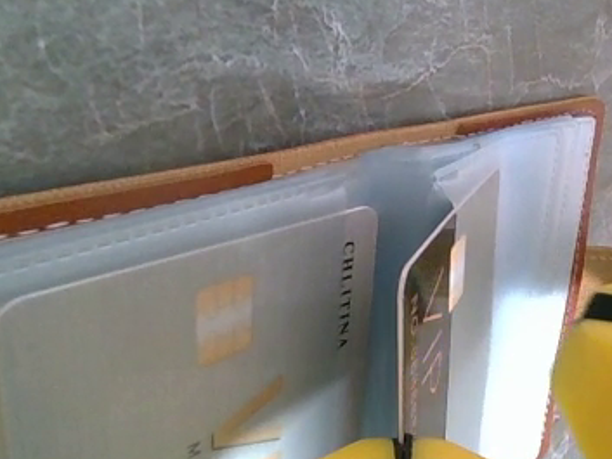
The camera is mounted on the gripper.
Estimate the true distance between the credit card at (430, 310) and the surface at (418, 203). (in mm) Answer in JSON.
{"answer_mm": 20}

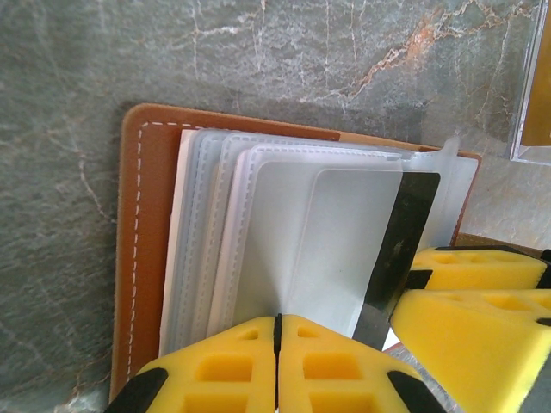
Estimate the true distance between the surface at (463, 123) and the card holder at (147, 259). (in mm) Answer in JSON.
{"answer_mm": 140}

